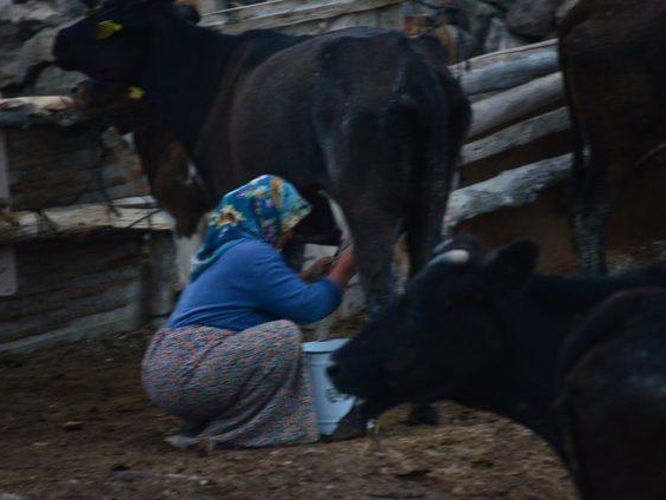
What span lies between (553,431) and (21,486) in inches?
130

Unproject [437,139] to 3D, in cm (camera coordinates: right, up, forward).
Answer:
(46, 49, 1345)

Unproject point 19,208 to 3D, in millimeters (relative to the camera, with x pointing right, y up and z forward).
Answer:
(-1799, 240, 17483)

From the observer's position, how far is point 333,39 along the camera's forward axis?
1425 centimetres

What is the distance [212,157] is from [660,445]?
8.97 metres

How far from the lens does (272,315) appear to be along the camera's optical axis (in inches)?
491

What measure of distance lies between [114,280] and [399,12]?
2685 millimetres

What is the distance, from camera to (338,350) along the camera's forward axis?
9211 mm

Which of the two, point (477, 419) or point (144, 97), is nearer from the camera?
point (477, 419)

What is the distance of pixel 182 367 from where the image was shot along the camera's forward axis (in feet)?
40.2

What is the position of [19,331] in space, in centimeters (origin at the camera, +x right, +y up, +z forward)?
(-183, -48, 1783)

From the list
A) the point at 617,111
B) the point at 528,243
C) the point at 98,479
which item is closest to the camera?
the point at 528,243

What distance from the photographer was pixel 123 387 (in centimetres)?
1591

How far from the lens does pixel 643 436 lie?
284 inches

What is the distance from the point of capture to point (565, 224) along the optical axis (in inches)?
761

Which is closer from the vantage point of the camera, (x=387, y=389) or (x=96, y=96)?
(x=387, y=389)

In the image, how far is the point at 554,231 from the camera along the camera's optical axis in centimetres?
1931

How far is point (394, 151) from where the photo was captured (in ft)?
43.6

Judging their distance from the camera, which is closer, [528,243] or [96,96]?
[528,243]

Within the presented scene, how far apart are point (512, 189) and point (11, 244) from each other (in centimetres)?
308

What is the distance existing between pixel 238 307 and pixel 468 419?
5.03 feet

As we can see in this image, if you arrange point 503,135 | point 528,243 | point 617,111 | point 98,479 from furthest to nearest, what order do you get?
point 503,135, point 617,111, point 98,479, point 528,243

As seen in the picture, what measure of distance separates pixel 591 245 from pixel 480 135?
8.06ft
